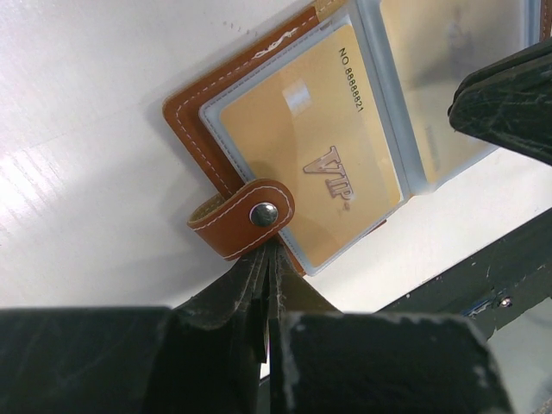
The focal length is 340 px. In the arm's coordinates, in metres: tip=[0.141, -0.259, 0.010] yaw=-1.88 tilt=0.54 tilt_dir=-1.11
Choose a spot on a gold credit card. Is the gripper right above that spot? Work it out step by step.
Gold credit card: pixel (305, 129)
Where the gripper would land: (268, 245)
Gap right in the image ≈ 0.011 m
Gap up in the image ≈ 0.054 m
Image right, in the arm's axes = (cos(yaw), sin(yaw)) = (cos(-1.88), sin(-1.88)) = (-0.304, -0.953)
Image up, in the arm's axes = (-sin(yaw), cos(yaw)) = (0.953, -0.304)
Move = gap right × image right + gap up × image up = 0.011 × (-0.304, -0.953) + 0.054 × (0.953, -0.304) = (0.048, -0.027) m
New position = tip + move = (0.141, -0.259) + (0.048, -0.027) = (0.189, -0.286) m
Distance to move = √(0.048² + (-0.027)²) = 0.055 m
Lined up (within 0.02 m)? 0.055 ≥ 0.02, so no
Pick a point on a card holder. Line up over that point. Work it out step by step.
Card holder: pixel (217, 116)
Where the gripper would land: (268, 245)
Gap right in the image ≈ -0.020 m
Gap up in the image ≈ 0.062 m
Image right, in the arm's axes = (cos(yaw), sin(yaw)) = (cos(-1.88), sin(-1.88)) = (-0.304, -0.953)
Image up, in the arm's axes = (-sin(yaw), cos(yaw)) = (0.953, -0.304)
Move = gap right × image right + gap up × image up = -0.020 × (-0.304, -0.953) + 0.062 × (0.953, -0.304) = (0.065, 0.000) m
New position = tip + move = (0.141, -0.259) + (0.065, 0.000) = (0.206, -0.259) m
Distance to move = √(0.065² + 0.000²) = 0.065 m
Already lined up (within 0.02 m)? 0.065 ≥ 0.02, so no
